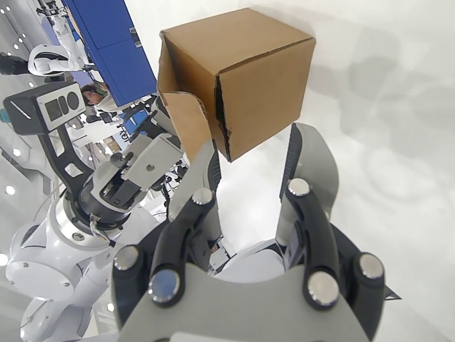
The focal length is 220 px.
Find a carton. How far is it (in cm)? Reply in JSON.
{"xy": [232, 77], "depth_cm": 11.4}
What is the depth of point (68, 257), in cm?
20.8
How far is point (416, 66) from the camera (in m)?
0.111
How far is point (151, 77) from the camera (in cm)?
119.7
